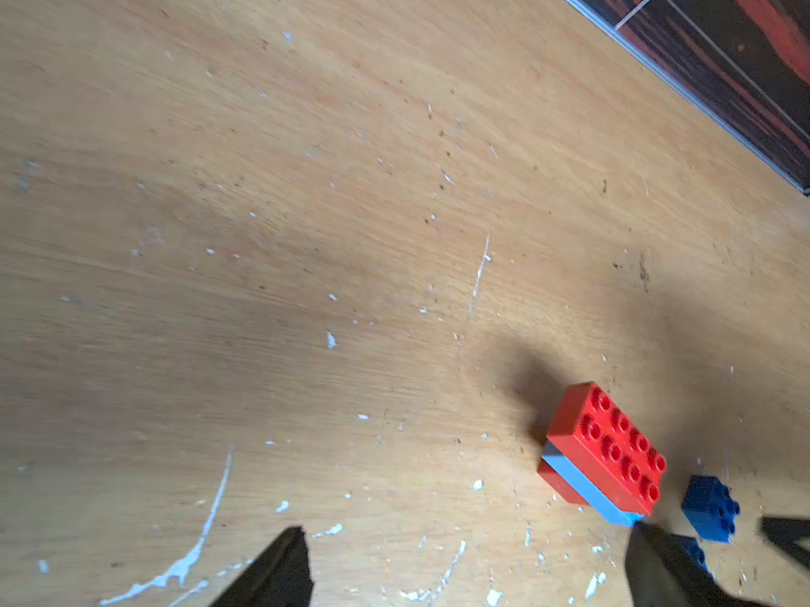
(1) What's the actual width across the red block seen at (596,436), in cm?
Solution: 4 centimetres.
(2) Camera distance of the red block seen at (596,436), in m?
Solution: 0.20 metres.
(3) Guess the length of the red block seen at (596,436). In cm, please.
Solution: 7 centimetres.
